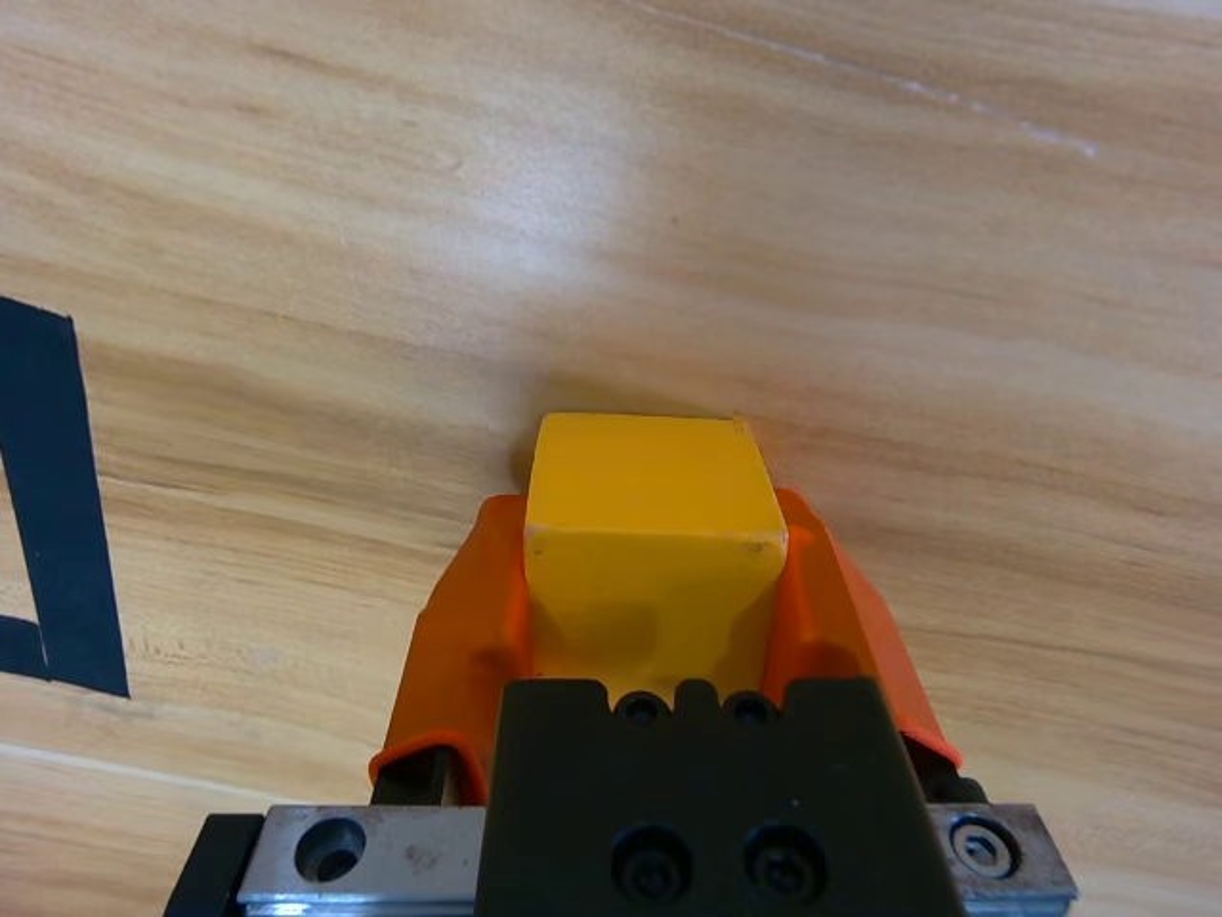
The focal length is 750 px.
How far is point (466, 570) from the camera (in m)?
0.116
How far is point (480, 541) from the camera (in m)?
0.123
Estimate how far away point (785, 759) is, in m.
0.073
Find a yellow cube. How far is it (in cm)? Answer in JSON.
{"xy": [655, 526], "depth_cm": 11.2}
